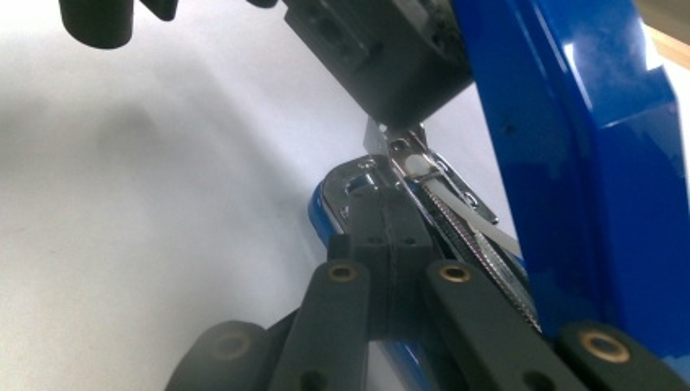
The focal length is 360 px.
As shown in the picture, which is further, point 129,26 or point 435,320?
point 129,26

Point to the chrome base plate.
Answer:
[350, 183]

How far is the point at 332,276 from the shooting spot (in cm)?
6.6

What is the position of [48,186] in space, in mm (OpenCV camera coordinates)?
(-117, -3, 138)

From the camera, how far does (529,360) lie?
4.6 centimetres

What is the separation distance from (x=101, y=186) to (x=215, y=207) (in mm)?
47

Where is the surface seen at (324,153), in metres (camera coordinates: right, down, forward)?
(-0.009, -0.018, 0.160)

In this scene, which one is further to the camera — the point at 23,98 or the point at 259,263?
the point at 23,98

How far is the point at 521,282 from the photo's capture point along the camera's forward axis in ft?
0.279

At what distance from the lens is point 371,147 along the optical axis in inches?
4.73

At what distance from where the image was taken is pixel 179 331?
0.108 meters

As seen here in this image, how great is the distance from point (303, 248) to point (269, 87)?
0.329 feet

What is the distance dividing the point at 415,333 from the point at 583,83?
0.057 m

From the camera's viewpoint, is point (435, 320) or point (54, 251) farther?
point (54, 251)

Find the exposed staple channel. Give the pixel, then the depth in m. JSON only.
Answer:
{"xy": [456, 220], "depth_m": 0.095}

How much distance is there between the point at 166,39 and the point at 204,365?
21.6cm

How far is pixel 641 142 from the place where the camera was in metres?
0.062

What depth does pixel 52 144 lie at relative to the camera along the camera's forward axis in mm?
152

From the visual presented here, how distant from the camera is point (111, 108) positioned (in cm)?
16.9
